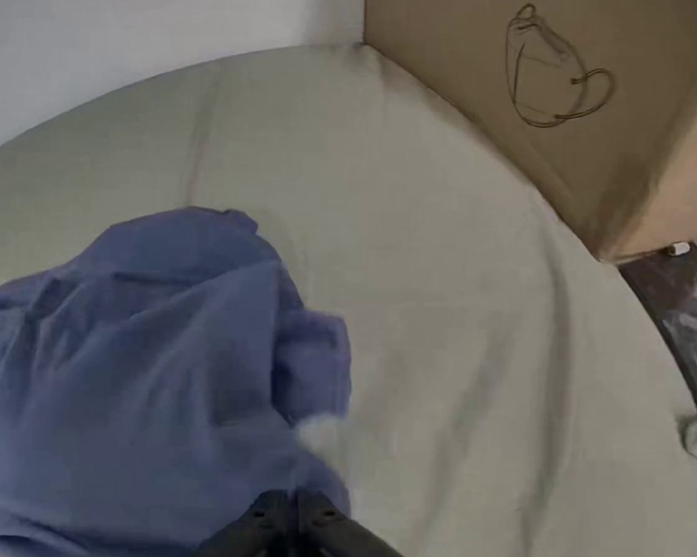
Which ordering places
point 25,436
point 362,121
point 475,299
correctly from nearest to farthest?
1. point 25,436
2. point 475,299
3. point 362,121

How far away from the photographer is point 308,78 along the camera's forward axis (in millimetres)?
455

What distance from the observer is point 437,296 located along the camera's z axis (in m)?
0.236

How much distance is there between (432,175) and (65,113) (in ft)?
1.998

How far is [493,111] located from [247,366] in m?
0.399

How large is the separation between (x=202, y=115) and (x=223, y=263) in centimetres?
27.9

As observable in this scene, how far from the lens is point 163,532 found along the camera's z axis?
0.372 feet

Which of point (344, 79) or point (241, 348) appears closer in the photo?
point (241, 348)

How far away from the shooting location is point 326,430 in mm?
175

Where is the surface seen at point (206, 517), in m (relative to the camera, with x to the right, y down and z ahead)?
(-0.061, 0.104, 0.121)

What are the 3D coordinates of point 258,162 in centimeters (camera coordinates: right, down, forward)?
(-8.0, -11.2, 31.7)

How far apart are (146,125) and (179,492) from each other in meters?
0.427

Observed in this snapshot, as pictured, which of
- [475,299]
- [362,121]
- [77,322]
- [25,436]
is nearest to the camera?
[25,436]

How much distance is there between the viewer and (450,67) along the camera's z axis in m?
0.426

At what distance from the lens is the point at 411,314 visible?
8.86 inches

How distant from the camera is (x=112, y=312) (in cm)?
18.1

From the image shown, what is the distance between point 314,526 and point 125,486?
11.8 centimetres

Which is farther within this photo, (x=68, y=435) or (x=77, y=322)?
(x=77, y=322)

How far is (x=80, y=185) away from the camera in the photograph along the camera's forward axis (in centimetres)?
30.3

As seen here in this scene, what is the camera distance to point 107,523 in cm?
11.0

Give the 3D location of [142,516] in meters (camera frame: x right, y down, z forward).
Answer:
(-0.093, 0.108, 0.116)

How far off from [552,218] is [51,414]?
42.0cm

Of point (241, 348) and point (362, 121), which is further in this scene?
point (362, 121)
